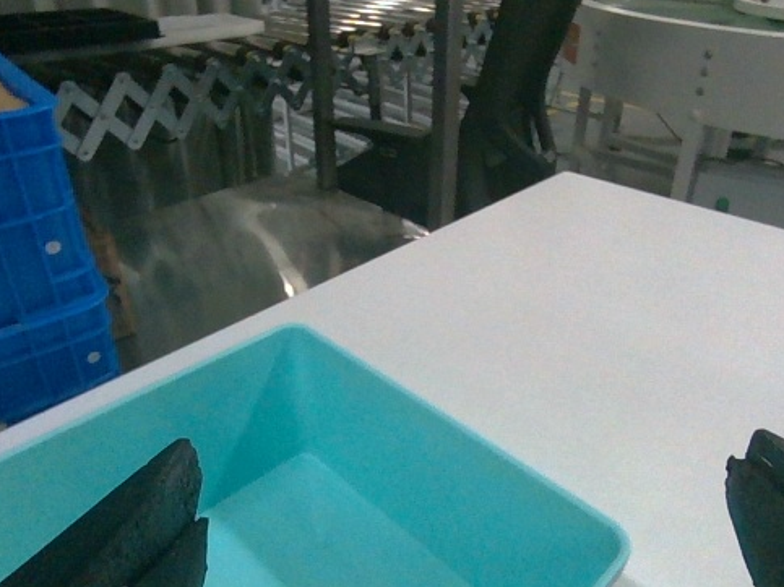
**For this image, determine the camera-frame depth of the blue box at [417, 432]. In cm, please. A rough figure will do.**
34 cm

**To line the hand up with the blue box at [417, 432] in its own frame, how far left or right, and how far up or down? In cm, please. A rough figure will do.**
left by 1 cm and down by 16 cm

